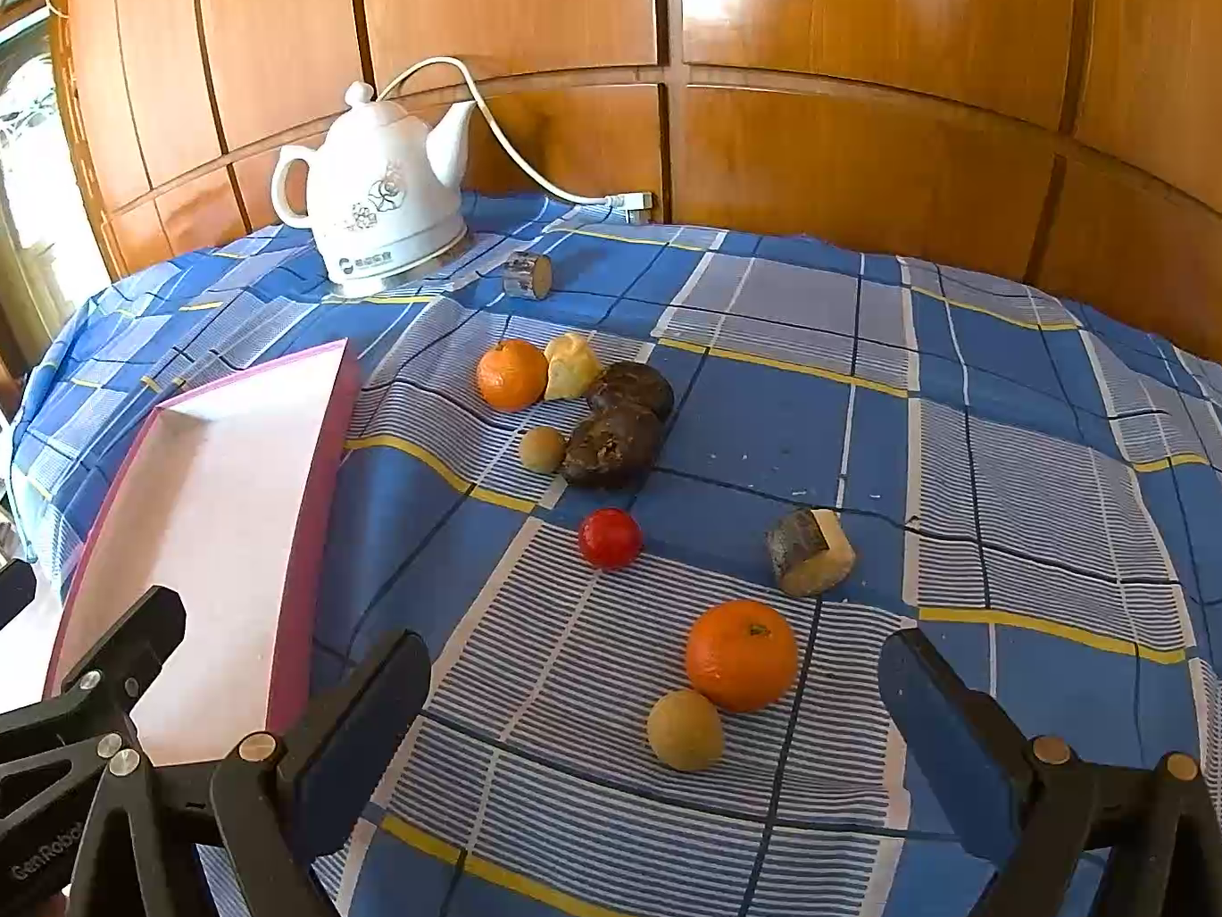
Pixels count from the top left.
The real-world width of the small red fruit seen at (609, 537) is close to 3 centimeters.
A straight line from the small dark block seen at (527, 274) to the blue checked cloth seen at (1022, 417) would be 36 centimeters long.
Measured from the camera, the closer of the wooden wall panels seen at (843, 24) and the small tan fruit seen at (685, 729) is the small tan fruit.
